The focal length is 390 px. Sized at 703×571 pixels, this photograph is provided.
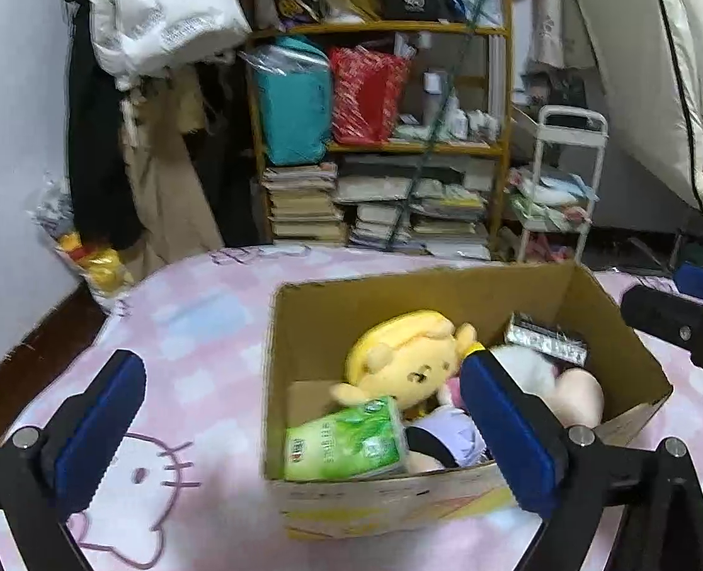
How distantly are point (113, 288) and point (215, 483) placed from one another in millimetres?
942

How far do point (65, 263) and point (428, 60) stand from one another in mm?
1288

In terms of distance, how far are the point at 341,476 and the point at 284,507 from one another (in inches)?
1.51

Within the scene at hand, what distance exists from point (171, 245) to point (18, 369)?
2.049ft

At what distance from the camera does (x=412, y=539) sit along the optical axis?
0.221m

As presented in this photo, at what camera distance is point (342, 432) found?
220 millimetres

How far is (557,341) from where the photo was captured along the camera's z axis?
251mm

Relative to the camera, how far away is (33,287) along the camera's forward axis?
85.4 centimetres

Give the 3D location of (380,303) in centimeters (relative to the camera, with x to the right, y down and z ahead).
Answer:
(2.1, 1.3, 27.6)

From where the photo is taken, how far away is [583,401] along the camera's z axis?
0.695 feet

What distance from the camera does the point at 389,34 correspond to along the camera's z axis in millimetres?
835

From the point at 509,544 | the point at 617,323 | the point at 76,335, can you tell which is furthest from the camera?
the point at 76,335

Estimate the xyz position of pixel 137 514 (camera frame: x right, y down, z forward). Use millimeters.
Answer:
(-148, 175, 218)

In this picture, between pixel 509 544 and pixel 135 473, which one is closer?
pixel 509 544

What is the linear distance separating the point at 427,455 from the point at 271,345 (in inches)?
4.47

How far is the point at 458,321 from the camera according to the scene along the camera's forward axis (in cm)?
29.8

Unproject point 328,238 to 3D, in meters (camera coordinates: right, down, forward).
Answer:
(-0.067, -0.137, 1.136)

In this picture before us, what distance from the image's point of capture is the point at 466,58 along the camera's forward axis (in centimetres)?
102.2

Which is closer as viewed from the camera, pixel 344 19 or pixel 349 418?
pixel 349 418

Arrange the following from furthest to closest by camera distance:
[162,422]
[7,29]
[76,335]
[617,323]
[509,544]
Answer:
[76,335] → [7,29] → [162,422] → [617,323] → [509,544]

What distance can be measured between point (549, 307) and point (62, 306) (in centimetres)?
125.4

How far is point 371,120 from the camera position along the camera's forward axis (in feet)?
3.084

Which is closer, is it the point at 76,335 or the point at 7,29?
the point at 7,29
